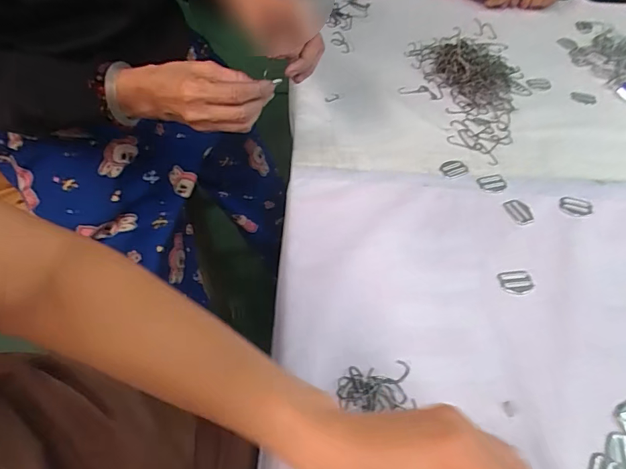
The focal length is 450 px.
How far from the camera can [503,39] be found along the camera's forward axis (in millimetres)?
700

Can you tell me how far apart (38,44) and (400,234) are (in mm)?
414

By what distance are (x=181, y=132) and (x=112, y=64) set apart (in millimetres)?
192

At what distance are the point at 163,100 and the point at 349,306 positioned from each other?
27.0 centimetres

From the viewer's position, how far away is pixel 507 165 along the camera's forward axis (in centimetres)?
52.6

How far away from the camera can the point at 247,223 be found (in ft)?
2.599

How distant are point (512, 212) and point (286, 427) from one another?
1.173 ft

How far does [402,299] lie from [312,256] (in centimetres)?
9.4

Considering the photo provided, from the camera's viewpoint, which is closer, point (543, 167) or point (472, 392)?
point (472, 392)

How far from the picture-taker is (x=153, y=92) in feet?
1.460

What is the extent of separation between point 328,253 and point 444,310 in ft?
0.394

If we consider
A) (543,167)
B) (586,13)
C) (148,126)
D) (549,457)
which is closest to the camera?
(549,457)

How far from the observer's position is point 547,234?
1.544 feet

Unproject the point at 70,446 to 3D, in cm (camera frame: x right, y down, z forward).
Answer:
(-18.8, 16.4, 34.7)

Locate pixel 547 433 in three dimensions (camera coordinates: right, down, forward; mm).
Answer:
(184, 156, 351)

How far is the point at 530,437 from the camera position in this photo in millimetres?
350

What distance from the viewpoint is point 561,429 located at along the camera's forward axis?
35.4 centimetres

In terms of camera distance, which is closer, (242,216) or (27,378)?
(27,378)

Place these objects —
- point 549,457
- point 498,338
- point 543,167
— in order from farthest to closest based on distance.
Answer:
point 543,167, point 498,338, point 549,457

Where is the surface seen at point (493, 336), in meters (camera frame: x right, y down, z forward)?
(0.160, 0.091, 0.398)

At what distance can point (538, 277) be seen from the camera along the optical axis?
43.8 centimetres

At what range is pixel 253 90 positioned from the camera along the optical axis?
0.430m

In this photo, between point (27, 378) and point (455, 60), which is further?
point (455, 60)
